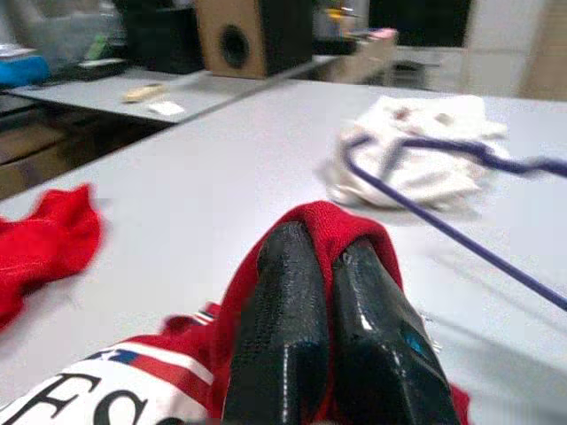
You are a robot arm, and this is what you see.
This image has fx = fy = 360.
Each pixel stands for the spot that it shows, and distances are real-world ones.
Question: how far away is the point at (35,164) from the point at (283,298)
Answer: 49.1 inches

Question: How far are the point at (484,201) and the point at (83,260) from each other?
Answer: 17.5 inches

Question: Out of the point at (35,164) and the point at (83,260), which one is the farther away?
Answer: the point at (35,164)

Question: How much further away from here is the point at (484,201) than the point at (332,221)?
Answer: 13.0 inches

Question: which one is more distant the point at (476,189) or the point at (233,47)
Answer: the point at (233,47)

Question: How far away does the point at (283,298) sit from the point where this was shot?
Answer: 2.4 inches

Question: I'm wondering how far the point at (233,47) is from the point at (332,221).
Answer: 38.0 inches

